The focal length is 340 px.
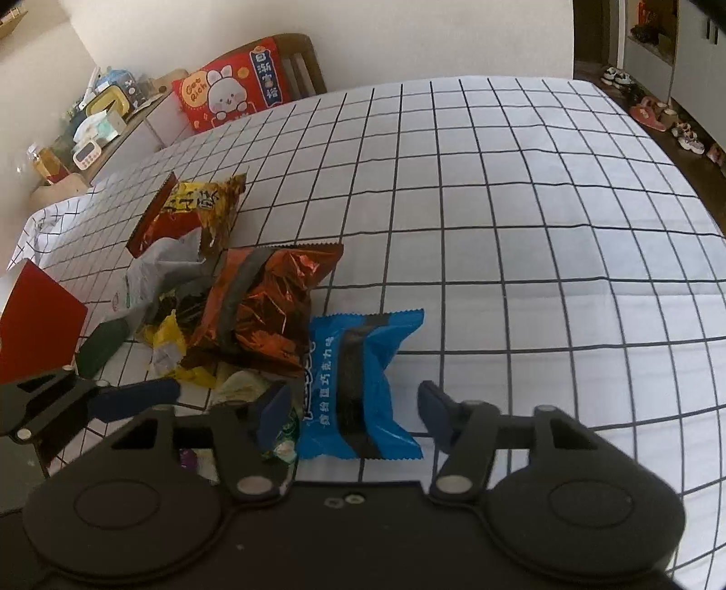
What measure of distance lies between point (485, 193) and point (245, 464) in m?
0.25

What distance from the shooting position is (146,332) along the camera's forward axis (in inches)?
8.96

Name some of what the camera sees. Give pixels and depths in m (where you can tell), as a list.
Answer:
- red rabbit cushion (231, 95): 0.807 m
- red box (36, 322)
- red-yellow bag (190, 208): 0.247 m
- checked tablecloth (498, 227): 0.219 m
- blue packet (359, 377): 0.147 m
- copper-red bag (263, 304): 0.178 m

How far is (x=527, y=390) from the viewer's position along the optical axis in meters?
0.16

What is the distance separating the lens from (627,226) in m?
0.19

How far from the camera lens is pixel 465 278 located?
0.676ft

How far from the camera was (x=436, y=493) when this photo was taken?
0.05 metres

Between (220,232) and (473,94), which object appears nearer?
(220,232)

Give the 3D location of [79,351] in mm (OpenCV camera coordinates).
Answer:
(-292, 43, 265)

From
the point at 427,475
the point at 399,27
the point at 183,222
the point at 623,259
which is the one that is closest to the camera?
the point at 427,475

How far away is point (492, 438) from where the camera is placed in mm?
73

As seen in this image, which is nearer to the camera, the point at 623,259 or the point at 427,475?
the point at 427,475

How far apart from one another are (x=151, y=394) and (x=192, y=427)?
3.93 inches

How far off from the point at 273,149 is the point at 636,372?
40.5 cm

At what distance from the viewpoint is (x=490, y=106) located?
30.0 cm

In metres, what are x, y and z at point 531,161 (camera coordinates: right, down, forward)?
(0.151, -0.129, 0.244)

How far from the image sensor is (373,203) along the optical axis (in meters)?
0.26

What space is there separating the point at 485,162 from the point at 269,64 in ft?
2.86
